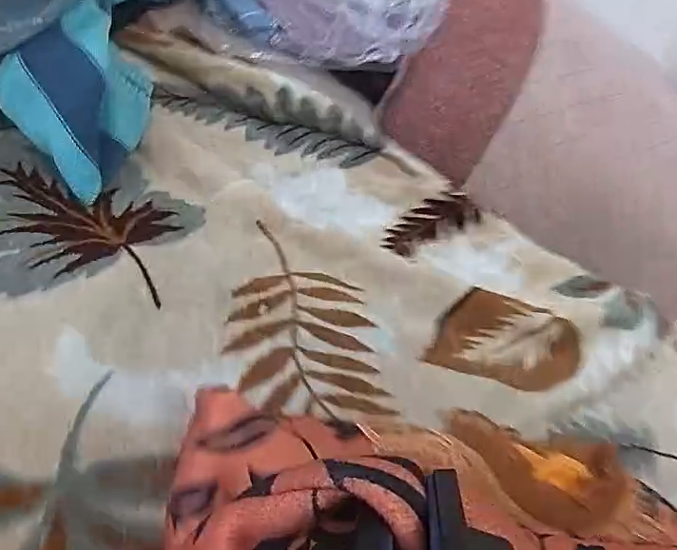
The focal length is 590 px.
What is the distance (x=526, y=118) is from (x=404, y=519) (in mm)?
528

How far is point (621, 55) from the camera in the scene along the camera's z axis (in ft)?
2.012

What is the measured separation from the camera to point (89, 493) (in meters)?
0.225

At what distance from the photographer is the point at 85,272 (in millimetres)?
297

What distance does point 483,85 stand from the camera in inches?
21.49

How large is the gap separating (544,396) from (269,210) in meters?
0.247

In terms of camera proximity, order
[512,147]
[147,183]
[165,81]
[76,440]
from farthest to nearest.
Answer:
[512,147], [165,81], [147,183], [76,440]

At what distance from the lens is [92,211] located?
0.331m

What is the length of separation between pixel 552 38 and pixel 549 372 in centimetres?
35.4

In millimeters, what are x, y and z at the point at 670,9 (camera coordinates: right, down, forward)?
(475, -412, 702)

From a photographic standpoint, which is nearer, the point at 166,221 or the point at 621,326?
the point at 166,221

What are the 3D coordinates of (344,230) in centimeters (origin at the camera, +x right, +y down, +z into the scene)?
(0.4, -3.1, 41.5)

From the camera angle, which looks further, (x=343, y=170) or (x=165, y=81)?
(x=343, y=170)

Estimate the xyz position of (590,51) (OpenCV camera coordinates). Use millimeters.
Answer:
(271, -255, 573)

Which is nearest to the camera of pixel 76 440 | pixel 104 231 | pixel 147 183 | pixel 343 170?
pixel 76 440

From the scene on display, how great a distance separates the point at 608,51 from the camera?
592mm

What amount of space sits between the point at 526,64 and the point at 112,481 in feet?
1.704

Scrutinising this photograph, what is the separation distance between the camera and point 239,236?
374 millimetres

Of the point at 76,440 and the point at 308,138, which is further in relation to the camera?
the point at 308,138

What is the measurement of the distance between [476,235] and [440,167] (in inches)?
4.15

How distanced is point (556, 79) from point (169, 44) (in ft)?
1.230

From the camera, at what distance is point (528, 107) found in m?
0.548

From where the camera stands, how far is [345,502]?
4.13 inches
